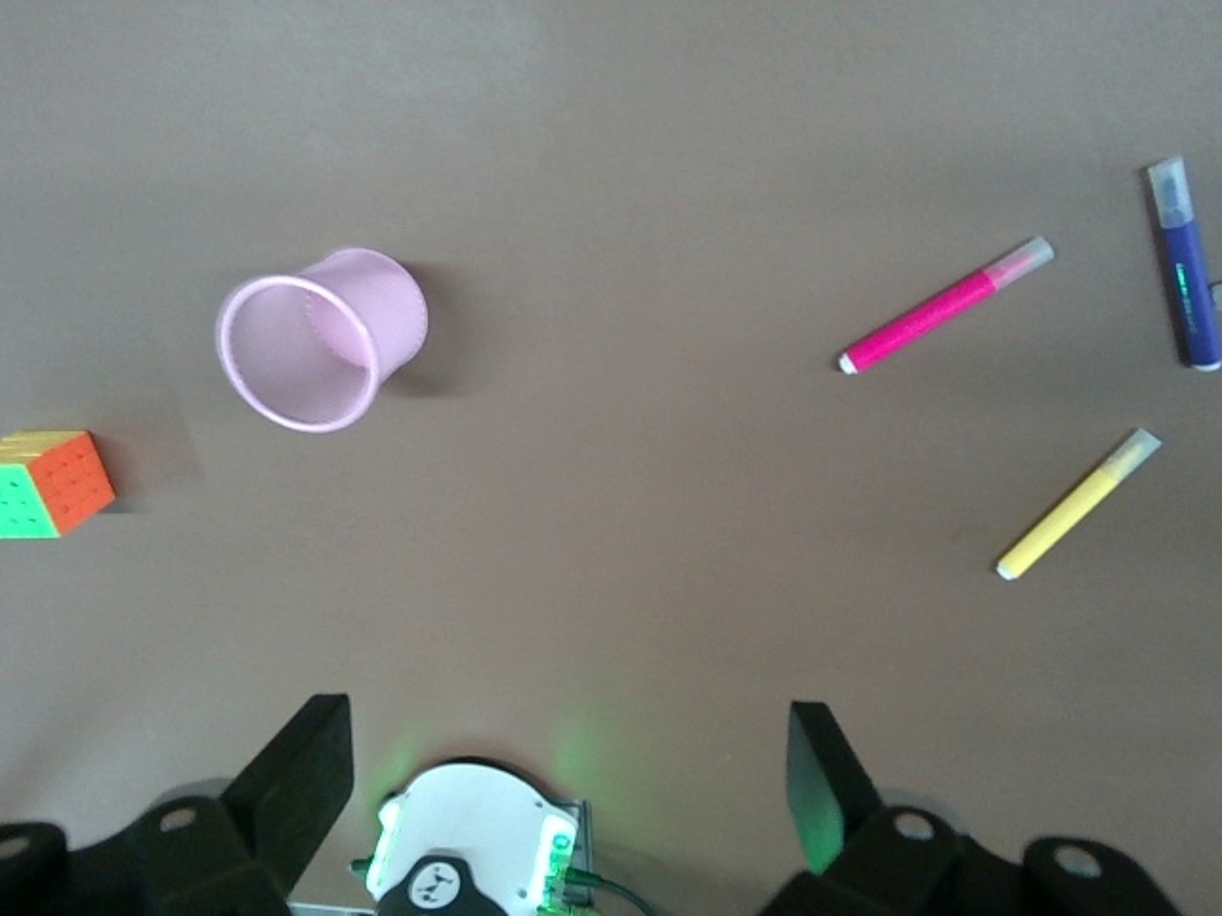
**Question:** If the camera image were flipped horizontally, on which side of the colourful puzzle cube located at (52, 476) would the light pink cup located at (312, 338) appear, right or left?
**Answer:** left

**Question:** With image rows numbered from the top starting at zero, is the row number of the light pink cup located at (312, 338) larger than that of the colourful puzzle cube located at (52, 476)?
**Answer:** no

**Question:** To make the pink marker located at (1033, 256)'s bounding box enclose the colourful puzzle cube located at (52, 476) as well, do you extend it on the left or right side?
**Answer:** left

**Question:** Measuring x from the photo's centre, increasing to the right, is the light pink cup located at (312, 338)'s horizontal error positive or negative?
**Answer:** negative

